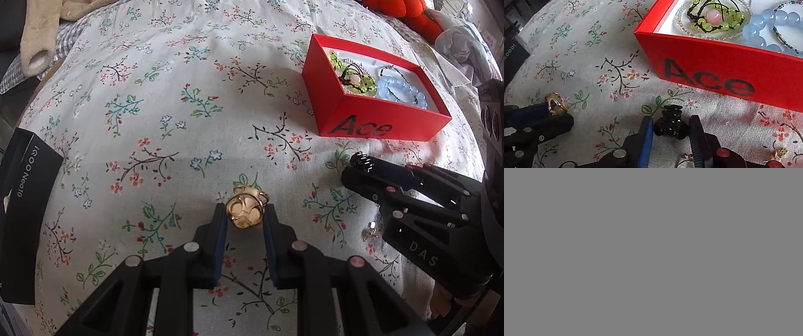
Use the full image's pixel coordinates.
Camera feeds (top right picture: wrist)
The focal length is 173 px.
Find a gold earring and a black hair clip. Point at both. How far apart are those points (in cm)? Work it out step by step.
Gold earring: pixel (778, 153), depth ≈ 8.9 cm
Black hair clip: pixel (671, 126), depth ≈ 11.2 cm
Gap in the image plane ≈ 7.1 cm
Depth gap = 11.2 - 8.9 = 2.3 cm
Total distance = √(gap in the image plane² + depth gap²) = √(7.1² + 2.3²) = 7.5 cm
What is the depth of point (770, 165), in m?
0.065
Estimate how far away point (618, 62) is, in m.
0.165
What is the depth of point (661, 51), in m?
0.112
